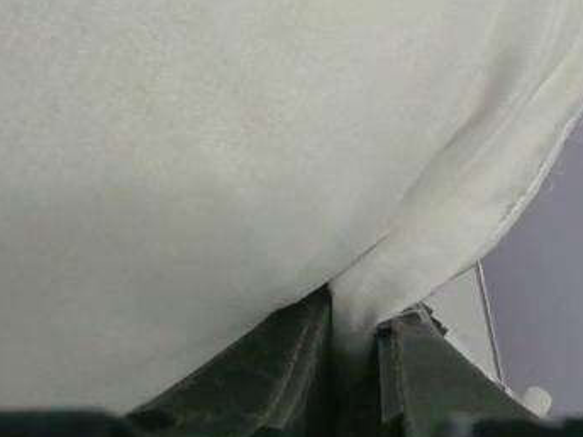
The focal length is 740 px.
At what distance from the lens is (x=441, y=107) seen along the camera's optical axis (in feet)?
0.409

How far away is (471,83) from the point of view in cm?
12.8

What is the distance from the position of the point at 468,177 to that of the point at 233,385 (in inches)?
2.60

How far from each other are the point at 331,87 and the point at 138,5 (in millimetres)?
31

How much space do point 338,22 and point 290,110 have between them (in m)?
0.016

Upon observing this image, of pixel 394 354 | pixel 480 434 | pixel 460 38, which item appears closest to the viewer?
pixel 480 434

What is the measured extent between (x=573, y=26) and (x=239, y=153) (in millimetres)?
80

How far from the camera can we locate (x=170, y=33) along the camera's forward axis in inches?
4.38

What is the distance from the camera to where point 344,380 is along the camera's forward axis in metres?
0.118

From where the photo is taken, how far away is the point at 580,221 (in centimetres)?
80.8

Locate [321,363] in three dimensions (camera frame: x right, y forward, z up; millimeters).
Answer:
(4, 101, -20)

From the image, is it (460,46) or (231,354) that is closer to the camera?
(231,354)

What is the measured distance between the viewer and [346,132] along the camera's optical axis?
118mm

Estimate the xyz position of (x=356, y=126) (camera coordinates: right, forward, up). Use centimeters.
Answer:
(1.1, 11.8, 1.5)

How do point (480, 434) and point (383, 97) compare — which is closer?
point (480, 434)

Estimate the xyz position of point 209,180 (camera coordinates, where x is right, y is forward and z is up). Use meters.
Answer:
(-0.012, 0.114, 0.006)

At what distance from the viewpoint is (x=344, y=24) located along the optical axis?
0.117 m

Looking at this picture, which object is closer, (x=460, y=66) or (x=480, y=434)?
(x=480, y=434)

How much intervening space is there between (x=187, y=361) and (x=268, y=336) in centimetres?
2.3

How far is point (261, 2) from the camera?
0.113m

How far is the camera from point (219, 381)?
89 millimetres

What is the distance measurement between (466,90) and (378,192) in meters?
0.026

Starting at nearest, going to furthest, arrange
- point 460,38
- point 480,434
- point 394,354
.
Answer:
point 480,434
point 394,354
point 460,38
